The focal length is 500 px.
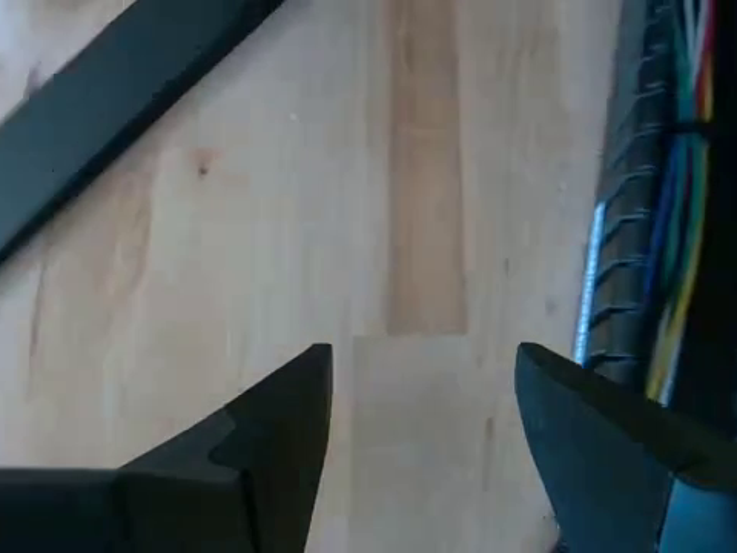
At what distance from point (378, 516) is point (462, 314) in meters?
0.078

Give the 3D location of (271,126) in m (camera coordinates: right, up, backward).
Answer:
(-0.043, 0.065, -0.218)

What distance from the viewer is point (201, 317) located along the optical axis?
0.654 ft

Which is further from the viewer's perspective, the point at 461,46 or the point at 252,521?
the point at 461,46

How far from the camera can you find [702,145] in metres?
0.189

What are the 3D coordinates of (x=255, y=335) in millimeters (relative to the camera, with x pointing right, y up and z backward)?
(-44, -23, -195)

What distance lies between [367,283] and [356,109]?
7.7 cm

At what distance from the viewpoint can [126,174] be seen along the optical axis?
22.0 cm

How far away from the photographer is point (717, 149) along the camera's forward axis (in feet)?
0.619

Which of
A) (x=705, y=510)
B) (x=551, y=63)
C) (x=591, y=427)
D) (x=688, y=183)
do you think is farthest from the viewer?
(x=551, y=63)

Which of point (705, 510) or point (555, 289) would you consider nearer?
point (705, 510)

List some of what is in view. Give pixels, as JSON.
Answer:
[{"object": "wires", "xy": [673, 245]}]

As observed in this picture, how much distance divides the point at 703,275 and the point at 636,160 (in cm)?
5.0

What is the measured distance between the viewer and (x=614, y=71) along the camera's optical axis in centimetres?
20.6

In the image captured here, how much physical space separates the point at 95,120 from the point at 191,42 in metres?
0.056

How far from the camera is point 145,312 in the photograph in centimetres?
20.2

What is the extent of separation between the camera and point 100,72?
233 mm

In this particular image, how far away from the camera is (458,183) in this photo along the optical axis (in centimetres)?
20.1
